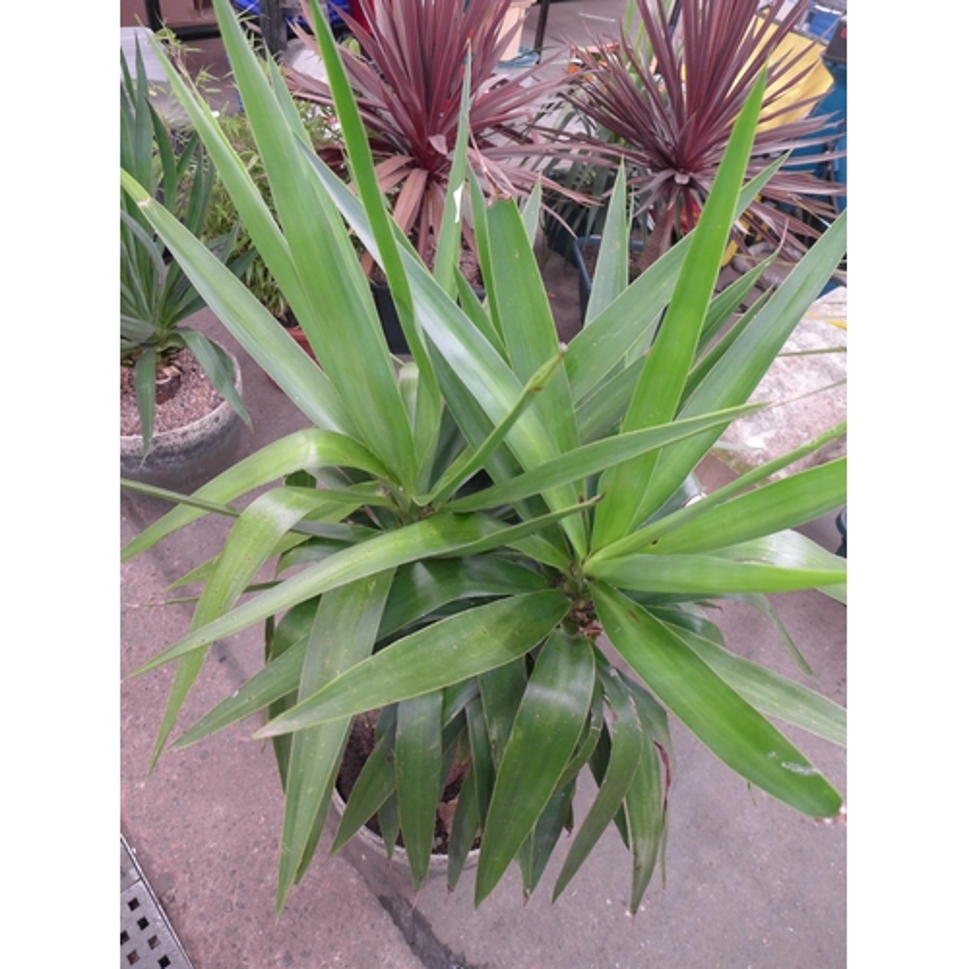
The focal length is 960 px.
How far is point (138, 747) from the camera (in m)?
1.578
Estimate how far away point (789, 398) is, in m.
1.776
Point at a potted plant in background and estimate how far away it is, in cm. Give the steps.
Position in the image: (167, 309)
Edge pixels: (140, 53), (183, 483)
Apparent size = sqrt((183 - 140)^2 + (483 - 53)^2) = 432 px
Physical size ≈ 75.0 cm
Depth = focal length * physical size / apparent size = 960 * 75.0 / 432 = 166.7 cm
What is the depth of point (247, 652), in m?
1.695
